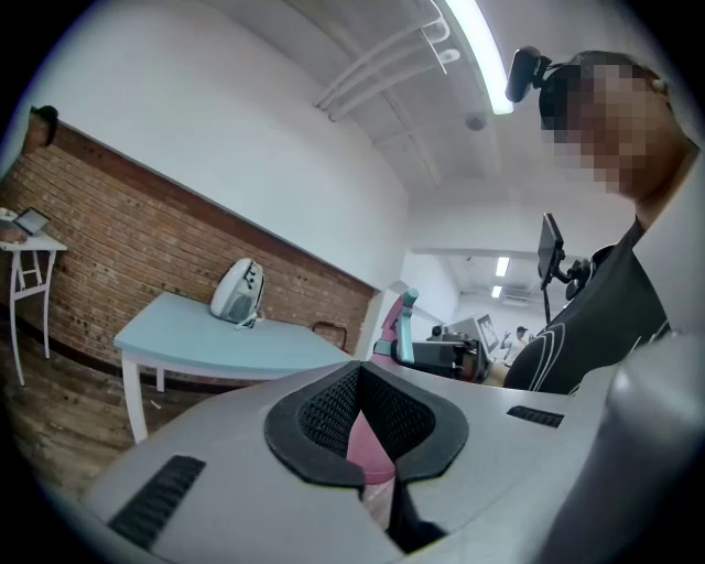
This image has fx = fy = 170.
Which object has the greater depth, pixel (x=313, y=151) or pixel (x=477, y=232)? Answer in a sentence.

Of the pair pixel (x=313, y=151) and pixel (x=477, y=232), the one farther out is pixel (x=477, y=232).

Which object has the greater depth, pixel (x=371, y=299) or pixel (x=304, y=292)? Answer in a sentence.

Of the pair pixel (x=371, y=299) and pixel (x=304, y=292), the one farther out is pixel (x=371, y=299).

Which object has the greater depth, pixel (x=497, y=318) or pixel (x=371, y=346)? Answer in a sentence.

Of the pair pixel (x=497, y=318) and pixel (x=371, y=346), the one farther out is pixel (x=497, y=318).

